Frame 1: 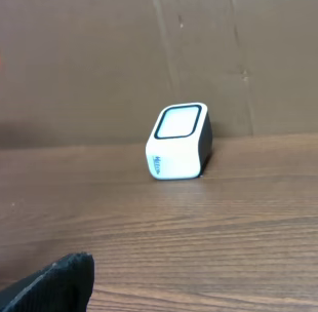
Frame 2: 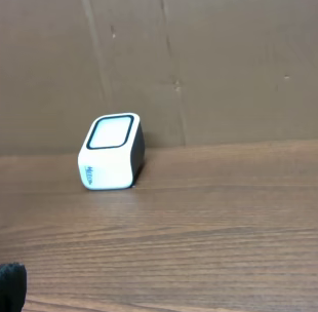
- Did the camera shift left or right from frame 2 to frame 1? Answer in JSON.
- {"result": "left"}
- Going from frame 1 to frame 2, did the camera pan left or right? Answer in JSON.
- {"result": "right"}
